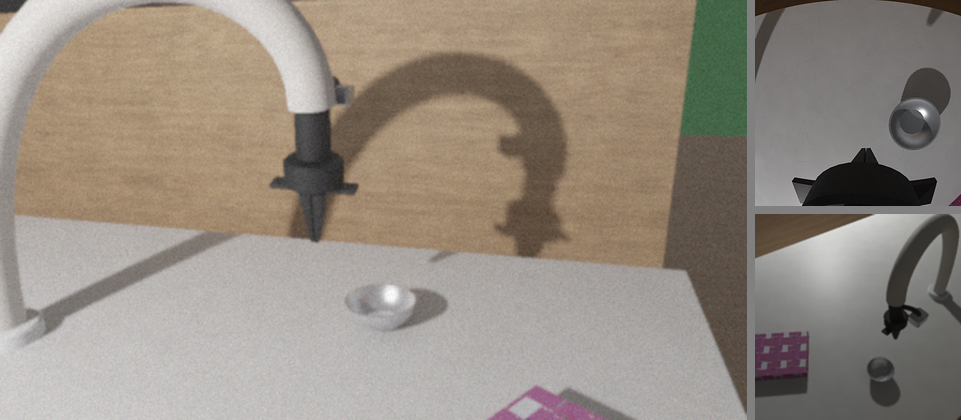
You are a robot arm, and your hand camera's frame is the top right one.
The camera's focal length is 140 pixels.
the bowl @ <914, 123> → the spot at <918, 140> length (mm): 33
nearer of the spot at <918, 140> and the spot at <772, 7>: spot at <918, 140>
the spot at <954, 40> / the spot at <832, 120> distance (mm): 307
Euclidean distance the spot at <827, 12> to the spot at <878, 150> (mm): 318
